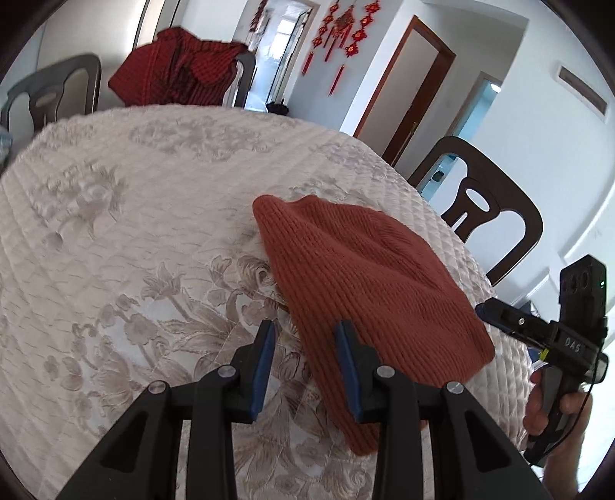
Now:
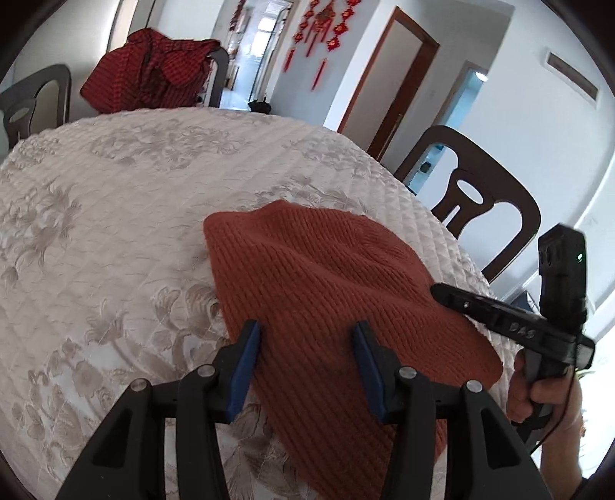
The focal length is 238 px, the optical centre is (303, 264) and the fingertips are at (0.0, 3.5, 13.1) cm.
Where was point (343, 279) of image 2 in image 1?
[364, 260]
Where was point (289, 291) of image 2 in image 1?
[325, 265]
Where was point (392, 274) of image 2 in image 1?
[403, 259]
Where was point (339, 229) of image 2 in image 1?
[360, 221]
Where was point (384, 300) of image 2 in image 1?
[399, 275]
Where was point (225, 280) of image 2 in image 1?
[276, 249]
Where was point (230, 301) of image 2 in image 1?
[279, 267]
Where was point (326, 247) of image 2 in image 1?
[351, 235]
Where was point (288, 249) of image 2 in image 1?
[322, 232]
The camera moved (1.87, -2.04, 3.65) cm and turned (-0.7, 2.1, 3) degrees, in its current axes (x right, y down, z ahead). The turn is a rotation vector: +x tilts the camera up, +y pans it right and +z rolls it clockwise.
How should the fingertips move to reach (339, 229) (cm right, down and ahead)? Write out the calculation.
Match in image 1: (360, 221)
Lens distortion: too large to triangulate
Depth ≈ 18.4 cm
Right of the camera = (x - centre x) · depth / focal length = (339 - 303) · 18.4 / 238 = 2.8 cm
Down from the camera = (y - centre y) · depth / focal length = (229 - 264) · 18.4 / 238 = -2.7 cm
Offset = (right, down, depth) - fingertips = (2.8, -2.7, 18.4) - (0.0, 3.5, 13.1) = (2.8, -6.2, 5.3) cm
Between the fingers? no
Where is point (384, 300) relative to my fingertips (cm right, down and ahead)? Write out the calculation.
Match in image 1: (399, 275)
Lens distortion: small
With the camera's turn undone = (399, 275) rotated by (0.7, -2.1, -3) degrees = (389, 267)
Disparity in y = 267 - 300 = -33 px
Pixels from centre = 267 - 264 = 3 px
Depth = (focal length · move down - pixels from centre · move ahead) / disparity = (238 · (-2.04) - 3 · 3.65) / (-33) = (-485.52 - 10.95) / (-33) = -496.47 / (-33) = 15.0 cm
Right of the camera ≈ 5.4 cm
Down from the camera ≈ 2.4 cm
Offset = (right, down, depth) - fingertips = (5.4, 2.4, 15.0) - (0.0, 3.5, 13.1) = (5.4, -1.1, 1.9) cm
Between the fingers? no
